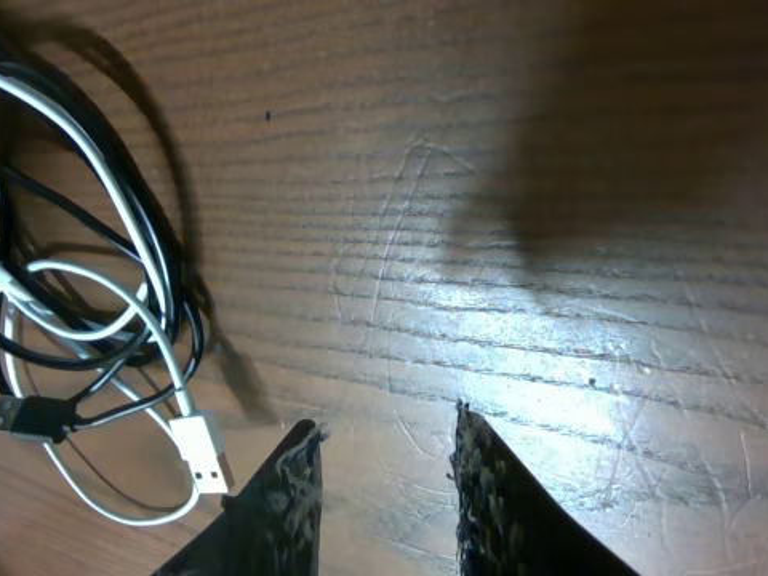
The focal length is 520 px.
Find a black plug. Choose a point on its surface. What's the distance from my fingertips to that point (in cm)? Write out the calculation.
Where the fingertips would meet: at (373, 476), depth ≈ 9.5 cm
Black plug: at (36, 418), depth ≈ 17.5 cm
Ahead = object depth − fingertip depth = 17.5 − 9.5 = 8.0 cm
Right of the fingertips ≈ -11.5 cm
Down from the fingertips ≈ 1.0 cm
Total distance = √(ahead² + right² + down²) = √(8.0² + (-11.5)² + 1.0²) = 14.0 cm
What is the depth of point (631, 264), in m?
0.11
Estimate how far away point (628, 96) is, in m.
0.10
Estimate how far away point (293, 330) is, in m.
0.15
